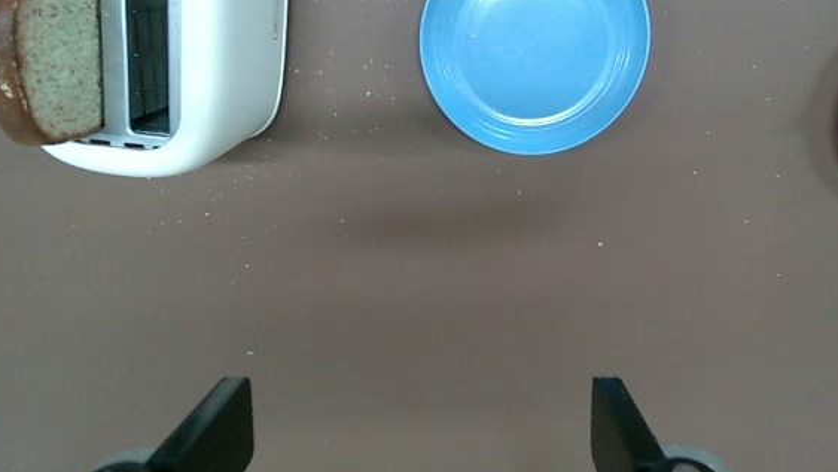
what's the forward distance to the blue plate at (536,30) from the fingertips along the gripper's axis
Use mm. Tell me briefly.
Close to 360 mm.
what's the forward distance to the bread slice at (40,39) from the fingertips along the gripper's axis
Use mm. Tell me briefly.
Close to 150 mm.
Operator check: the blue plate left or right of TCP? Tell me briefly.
Confirmed: right.
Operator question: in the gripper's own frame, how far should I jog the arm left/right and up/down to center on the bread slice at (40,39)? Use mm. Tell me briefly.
Shift 213 mm left and 120 mm up.
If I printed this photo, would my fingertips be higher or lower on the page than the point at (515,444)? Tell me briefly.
In the photo, the fingertips appear higher than the point at (515,444).
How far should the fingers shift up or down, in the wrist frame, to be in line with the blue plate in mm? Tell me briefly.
About 156 mm up.
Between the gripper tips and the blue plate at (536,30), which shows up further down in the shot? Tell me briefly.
The gripper tips are further down in the shot.
